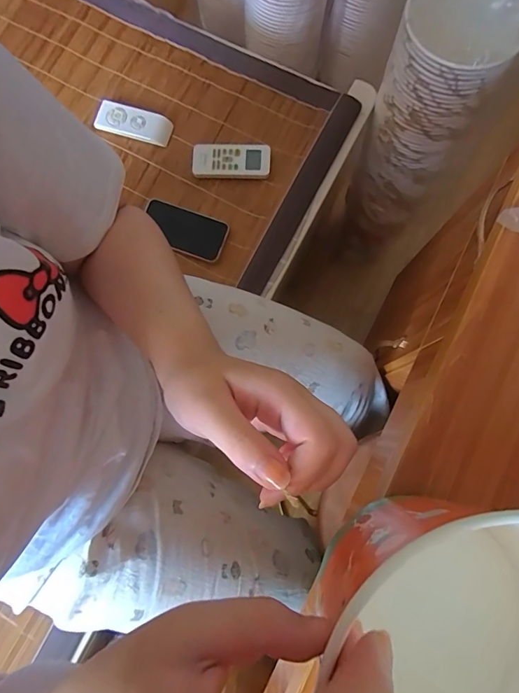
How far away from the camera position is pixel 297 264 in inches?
48.32

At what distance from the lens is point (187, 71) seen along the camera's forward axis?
0.745 m

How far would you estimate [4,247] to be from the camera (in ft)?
0.785

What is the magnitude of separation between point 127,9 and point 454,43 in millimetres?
590

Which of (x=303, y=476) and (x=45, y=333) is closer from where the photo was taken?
(x=303, y=476)

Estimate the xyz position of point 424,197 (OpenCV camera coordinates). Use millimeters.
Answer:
(333, -301, 838)

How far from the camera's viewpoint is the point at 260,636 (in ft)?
0.502

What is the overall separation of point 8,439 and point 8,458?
1.5 centimetres

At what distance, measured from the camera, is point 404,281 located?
80.8cm

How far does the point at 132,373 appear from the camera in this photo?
44.2 centimetres

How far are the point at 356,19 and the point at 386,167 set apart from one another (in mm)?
328

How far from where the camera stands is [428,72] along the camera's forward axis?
0.577m

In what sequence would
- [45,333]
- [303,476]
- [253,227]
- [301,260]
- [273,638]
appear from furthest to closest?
[301,260]
[253,227]
[45,333]
[303,476]
[273,638]

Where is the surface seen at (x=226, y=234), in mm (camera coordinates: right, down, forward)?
(-55, -188, 693)

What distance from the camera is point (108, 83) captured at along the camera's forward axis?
0.758m

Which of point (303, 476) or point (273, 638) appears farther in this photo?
point (303, 476)

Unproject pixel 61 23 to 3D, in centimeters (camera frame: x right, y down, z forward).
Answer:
(-37.0, -60.2, 76.5)

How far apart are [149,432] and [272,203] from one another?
0.436 m

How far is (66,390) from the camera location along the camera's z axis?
1.151 ft

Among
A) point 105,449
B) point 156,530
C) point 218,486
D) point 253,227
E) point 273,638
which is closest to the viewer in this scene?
point 273,638

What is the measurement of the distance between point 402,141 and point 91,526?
0.735 m

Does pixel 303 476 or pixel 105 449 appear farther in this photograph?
pixel 105 449

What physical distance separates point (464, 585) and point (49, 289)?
13.84 inches
